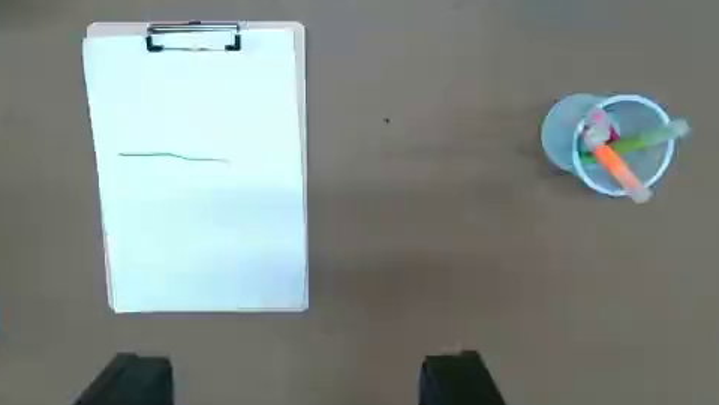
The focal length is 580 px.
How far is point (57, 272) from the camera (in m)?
0.64
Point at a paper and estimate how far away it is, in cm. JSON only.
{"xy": [198, 144], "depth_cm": 60.3}
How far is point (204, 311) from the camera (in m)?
0.64
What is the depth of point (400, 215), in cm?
61.9
